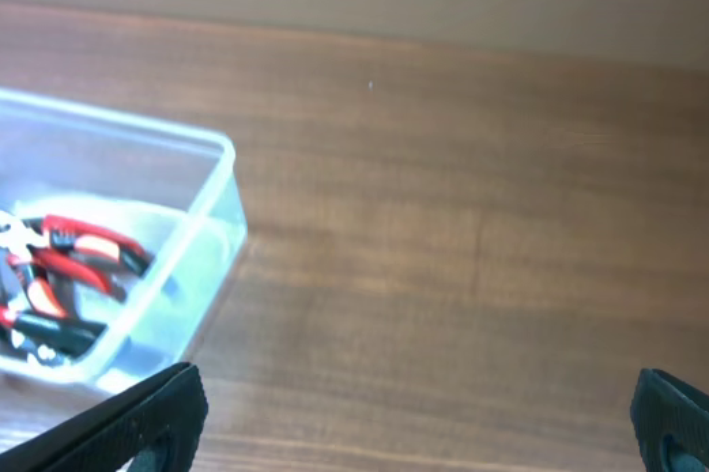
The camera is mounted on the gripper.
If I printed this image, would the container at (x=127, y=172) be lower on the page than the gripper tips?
Nope
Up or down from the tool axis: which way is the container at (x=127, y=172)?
Down
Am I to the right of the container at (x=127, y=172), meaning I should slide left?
Yep
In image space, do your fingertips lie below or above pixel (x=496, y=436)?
Above
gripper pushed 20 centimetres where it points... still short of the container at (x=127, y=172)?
Yep
